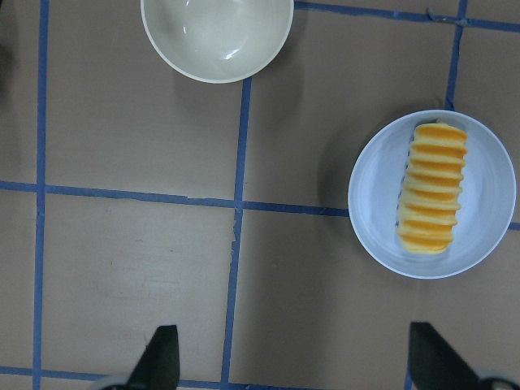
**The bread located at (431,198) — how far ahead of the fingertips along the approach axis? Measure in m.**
Around 0.271 metres

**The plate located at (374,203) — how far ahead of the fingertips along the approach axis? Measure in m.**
Around 0.312 metres

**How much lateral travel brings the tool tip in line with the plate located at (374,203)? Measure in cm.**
Right: 12.4 centimetres

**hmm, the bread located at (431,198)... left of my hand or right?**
Right

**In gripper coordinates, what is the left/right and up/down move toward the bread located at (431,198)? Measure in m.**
Right: 0.176 metres; up: 0.025 metres

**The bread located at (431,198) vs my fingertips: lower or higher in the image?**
Higher

